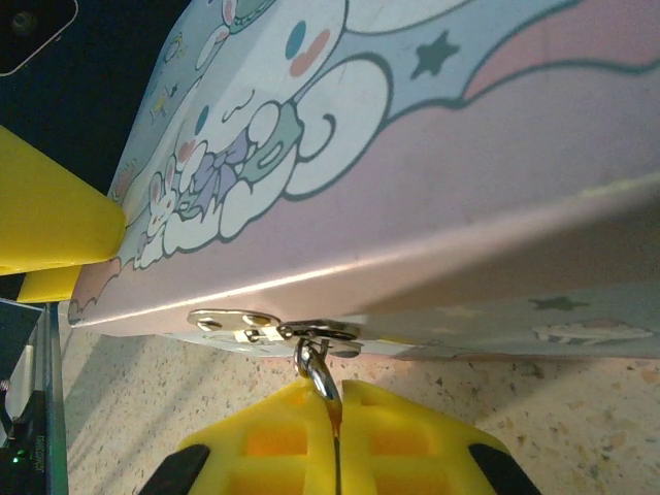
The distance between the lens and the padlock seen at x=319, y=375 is 8.4 centimeters.
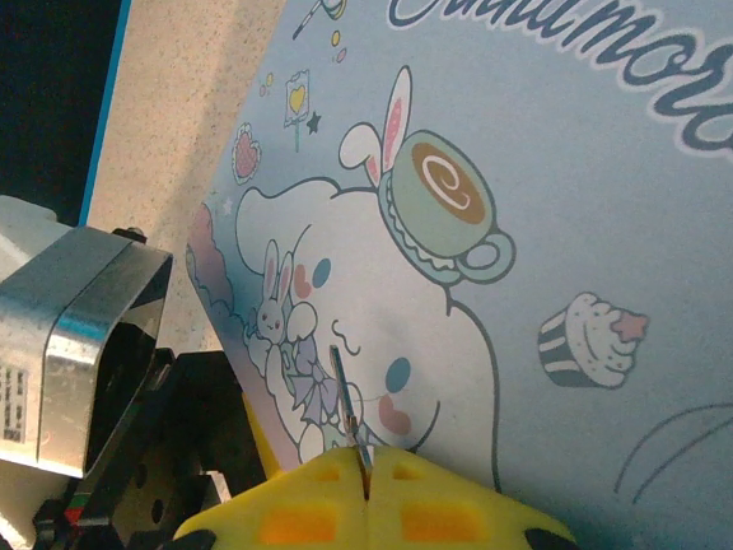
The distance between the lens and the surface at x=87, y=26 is 58.5 centimeters.
